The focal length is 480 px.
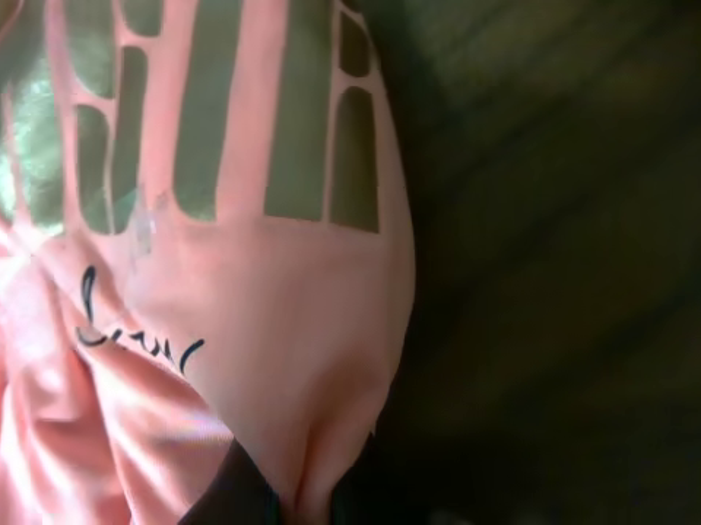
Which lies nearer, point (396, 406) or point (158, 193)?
point (158, 193)

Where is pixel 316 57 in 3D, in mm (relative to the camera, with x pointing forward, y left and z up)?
(89, 7, 39)

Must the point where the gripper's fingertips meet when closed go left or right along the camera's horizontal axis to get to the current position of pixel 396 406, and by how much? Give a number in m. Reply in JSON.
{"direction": "right", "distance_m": 0.019}

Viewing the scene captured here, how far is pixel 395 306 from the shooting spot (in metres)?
0.085

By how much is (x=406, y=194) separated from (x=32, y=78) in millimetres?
81

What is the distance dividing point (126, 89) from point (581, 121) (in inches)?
3.47

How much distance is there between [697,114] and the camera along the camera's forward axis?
0.289 ft

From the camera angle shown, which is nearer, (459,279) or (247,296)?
(247,296)

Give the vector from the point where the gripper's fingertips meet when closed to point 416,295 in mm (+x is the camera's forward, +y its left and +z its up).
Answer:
(10, -23, 27)

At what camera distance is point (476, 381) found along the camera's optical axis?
0.099 meters

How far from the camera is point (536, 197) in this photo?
97 millimetres

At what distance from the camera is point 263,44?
0.086 metres

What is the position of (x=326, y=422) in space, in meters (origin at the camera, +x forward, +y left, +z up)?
(0.073, 0.004, -0.025)

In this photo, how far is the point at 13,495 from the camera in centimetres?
11.0

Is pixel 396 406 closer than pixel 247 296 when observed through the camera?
No

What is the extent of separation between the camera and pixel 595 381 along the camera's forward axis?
91mm

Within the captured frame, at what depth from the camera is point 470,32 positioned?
10.4 cm

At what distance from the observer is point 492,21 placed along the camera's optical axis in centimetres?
10.3

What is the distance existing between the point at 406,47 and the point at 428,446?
0.089 m

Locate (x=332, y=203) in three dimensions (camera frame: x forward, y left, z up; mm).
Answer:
(84, 3, 10)

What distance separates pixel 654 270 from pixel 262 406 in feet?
0.238

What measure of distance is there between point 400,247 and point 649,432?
0.178ft

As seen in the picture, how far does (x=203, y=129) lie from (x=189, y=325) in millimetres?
36

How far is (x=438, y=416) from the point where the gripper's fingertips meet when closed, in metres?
0.028
